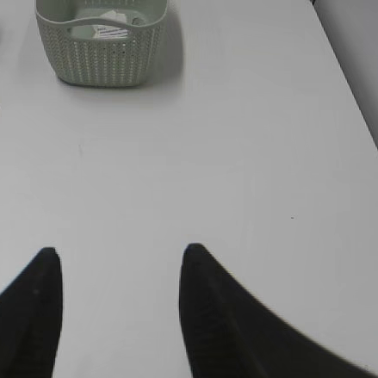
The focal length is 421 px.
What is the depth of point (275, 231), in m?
0.404
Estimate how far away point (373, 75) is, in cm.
52.7
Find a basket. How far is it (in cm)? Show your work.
Position in the image: (99, 60)
Opposite edges: (43, 44), (162, 44)
Span in pixels = 162 - 43 = 119 px
Real span ≈ 13.5 cm
Depth = focal length × real span / span in pixels = 421 × 13.5 / 119 = 47.8 cm
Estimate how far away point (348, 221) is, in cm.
41.3
